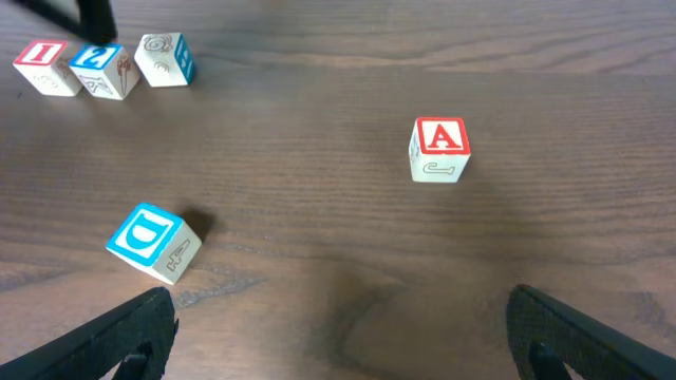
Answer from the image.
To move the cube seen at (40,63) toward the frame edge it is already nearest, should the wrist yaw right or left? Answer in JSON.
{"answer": "right"}
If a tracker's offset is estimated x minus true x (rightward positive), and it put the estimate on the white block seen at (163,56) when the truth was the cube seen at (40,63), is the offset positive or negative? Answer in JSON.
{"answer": "positive"}
